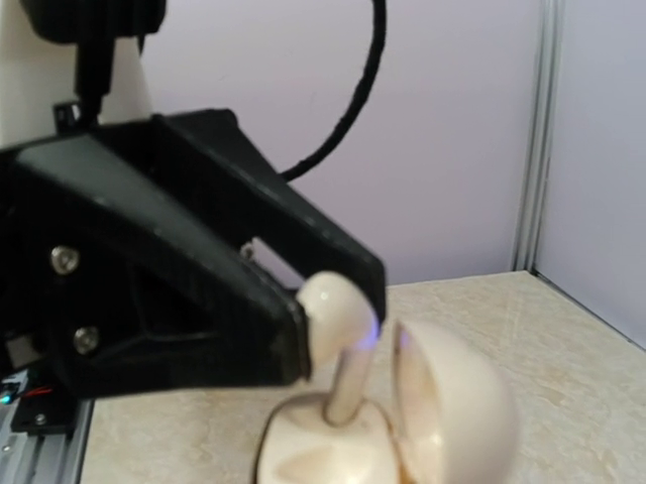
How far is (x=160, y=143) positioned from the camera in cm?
13.8

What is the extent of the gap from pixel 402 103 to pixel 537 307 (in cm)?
38.5

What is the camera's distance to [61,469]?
43.4cm

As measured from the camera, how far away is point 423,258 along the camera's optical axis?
902 mm

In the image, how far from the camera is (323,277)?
0.312 ft

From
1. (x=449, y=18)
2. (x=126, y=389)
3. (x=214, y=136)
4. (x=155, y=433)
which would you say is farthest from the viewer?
(x=449, y=18)

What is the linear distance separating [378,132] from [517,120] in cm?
26.7

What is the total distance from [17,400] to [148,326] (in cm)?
51.0

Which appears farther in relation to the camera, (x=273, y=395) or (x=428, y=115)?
(x=428, y=115)

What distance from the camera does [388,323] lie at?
28.54 inches

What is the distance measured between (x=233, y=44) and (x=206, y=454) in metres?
0.534

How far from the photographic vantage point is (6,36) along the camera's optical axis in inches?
4.68

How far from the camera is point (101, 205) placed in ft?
0.316

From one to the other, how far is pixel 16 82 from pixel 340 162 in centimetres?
68.8

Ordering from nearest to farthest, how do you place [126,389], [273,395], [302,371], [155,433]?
[302,371]
[126,389]
[155,433]
[273,395]

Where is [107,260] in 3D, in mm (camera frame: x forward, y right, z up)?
(115, -49, -4)

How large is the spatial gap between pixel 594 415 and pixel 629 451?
0.204ft

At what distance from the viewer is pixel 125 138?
0.132m

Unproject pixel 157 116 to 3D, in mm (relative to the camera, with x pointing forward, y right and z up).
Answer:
(138, -45, 35)

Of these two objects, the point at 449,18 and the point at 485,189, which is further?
the point at 485,189

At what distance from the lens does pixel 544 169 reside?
877 millimetres

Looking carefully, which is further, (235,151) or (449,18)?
(449,18)

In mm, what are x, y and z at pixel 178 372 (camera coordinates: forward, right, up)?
(102, -29, -27)
